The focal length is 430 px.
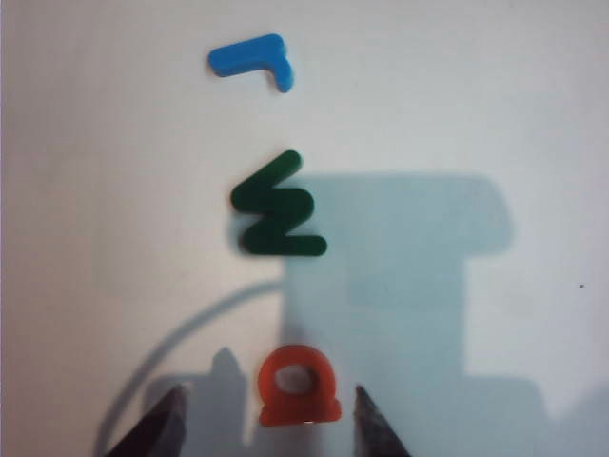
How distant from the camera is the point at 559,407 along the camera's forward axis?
0.125 m

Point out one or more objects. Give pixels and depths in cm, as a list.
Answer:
- orange-red letter (298, 384): 12.8 cm

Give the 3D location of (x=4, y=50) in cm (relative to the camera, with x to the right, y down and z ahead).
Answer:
(-9.8, -5.6, 13.8)

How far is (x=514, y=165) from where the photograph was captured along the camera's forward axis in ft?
0.428

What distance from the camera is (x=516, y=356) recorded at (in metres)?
0.126

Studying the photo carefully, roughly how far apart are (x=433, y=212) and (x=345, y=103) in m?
0.043

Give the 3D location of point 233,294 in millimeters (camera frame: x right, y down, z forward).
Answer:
(-23, 20, 130)

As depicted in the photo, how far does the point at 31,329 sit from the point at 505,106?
159 mm

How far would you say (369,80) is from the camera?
13.4cm

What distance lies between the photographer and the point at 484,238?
0.424 feet

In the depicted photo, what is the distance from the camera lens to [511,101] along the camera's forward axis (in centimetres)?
13.2

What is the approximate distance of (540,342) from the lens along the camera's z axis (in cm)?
12.7

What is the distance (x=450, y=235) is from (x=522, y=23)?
6.9cm

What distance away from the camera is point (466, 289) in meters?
0.128

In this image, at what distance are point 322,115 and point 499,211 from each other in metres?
0.061
